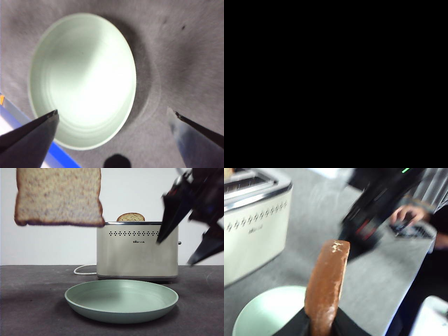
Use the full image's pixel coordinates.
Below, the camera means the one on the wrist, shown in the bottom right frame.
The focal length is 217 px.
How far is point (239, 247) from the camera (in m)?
0.391
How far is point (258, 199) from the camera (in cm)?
36.5
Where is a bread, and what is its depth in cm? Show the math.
Pixel: (326, 288)
Endpoints: (304, 306), (337, 311)
Apparent size = √((337 − 304)² + (311 − 306)²) = 33 px
True size ≈ 1.6 cm
Distance = focal length × true size / apparent size = 217 × 1.6 / 33 = 10.5 cm
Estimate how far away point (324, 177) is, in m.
1.003
